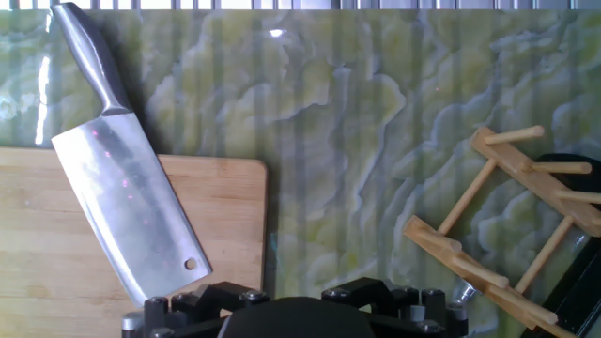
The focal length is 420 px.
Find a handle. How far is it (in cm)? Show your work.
Pixel: (88, 47)
Edges: (78, 65), (108, 51)
Size in the image = √((108 − 78)² + (65 − 51)²) = 33 px
Real size ≈ 3.0 cm
Distance from the camera = focal length × real size / size in the image = 420 × 3.0 / 33 = 38.2 cm
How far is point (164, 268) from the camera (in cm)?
40.2
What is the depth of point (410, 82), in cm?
42.6
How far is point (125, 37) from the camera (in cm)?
42.0
